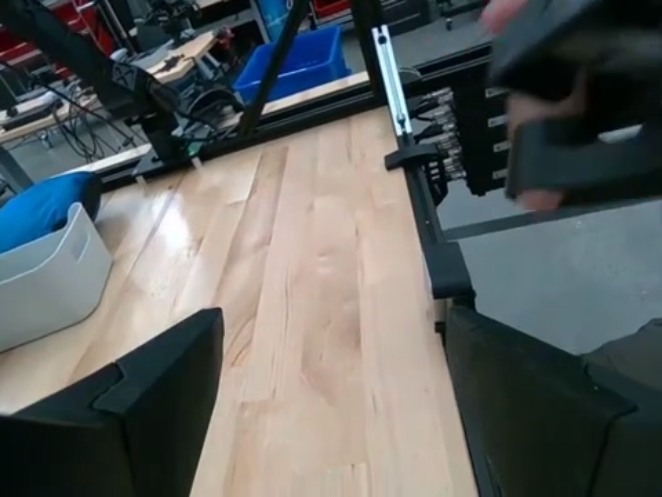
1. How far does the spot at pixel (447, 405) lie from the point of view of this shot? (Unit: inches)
10.8 inches
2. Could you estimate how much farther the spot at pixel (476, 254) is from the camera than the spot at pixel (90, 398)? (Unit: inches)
57.7 inches
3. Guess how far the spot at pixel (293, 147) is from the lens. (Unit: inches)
25.9 inches
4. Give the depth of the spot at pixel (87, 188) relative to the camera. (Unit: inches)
25.1 inches
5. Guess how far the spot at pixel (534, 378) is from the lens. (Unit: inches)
3.0 inches
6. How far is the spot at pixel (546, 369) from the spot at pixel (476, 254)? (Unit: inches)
59.7 inches
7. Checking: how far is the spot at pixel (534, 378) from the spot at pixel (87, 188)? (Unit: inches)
27.4 inches
